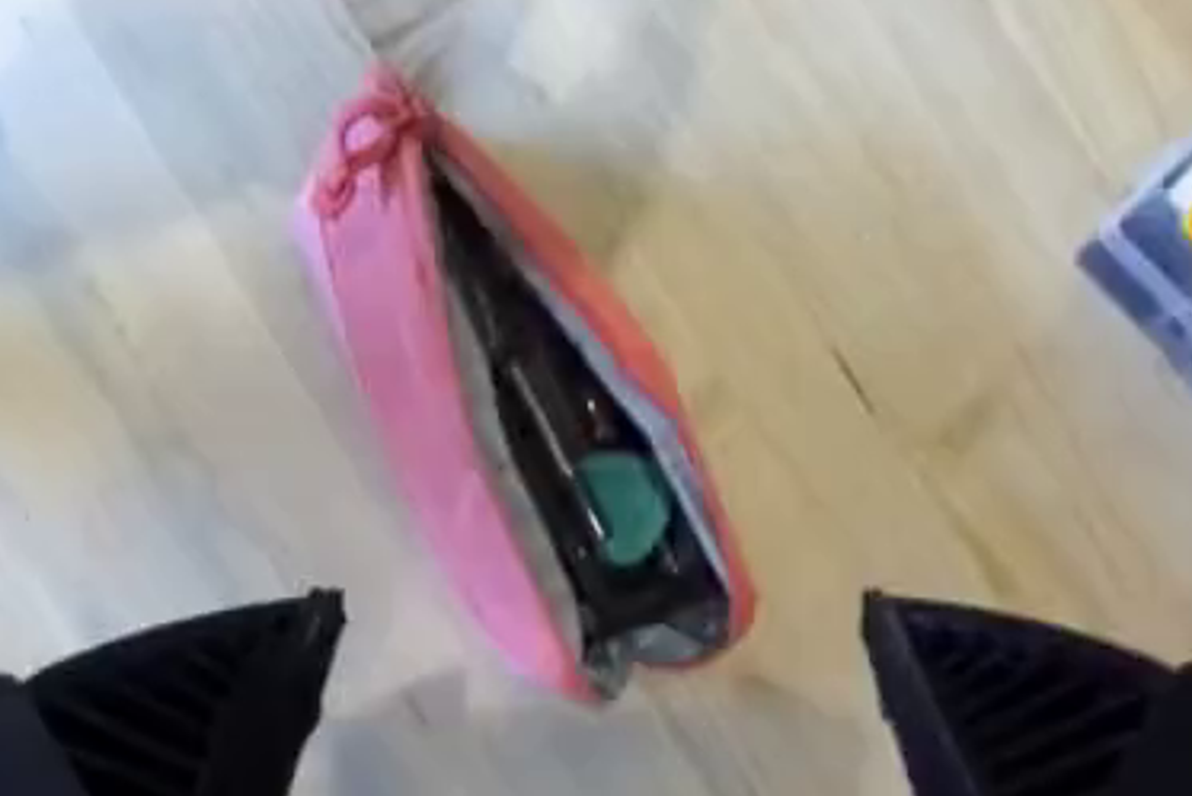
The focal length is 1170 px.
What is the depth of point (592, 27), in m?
0.466
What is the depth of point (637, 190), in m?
0.460
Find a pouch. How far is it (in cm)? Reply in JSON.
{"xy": [557, 423], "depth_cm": 41.0}
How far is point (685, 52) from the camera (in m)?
0.468
